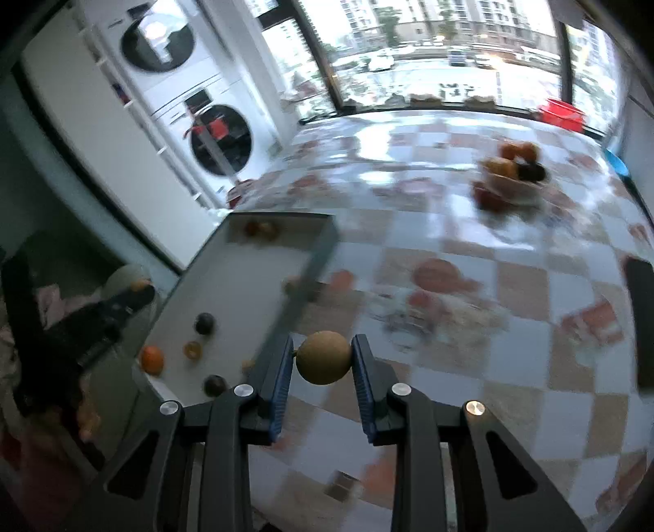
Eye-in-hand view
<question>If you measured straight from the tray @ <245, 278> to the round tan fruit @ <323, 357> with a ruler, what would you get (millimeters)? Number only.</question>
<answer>252</answer>
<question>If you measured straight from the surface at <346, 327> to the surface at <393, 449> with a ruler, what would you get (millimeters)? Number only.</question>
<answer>127</answer>
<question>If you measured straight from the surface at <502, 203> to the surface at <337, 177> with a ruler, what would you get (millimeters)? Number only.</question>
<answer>270</answer>
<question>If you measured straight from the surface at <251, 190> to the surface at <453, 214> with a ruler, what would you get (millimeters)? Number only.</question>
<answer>401</answer>
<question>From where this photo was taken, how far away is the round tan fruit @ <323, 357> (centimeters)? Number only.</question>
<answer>11.0</answer>
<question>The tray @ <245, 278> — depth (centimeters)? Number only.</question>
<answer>33.6</answer>
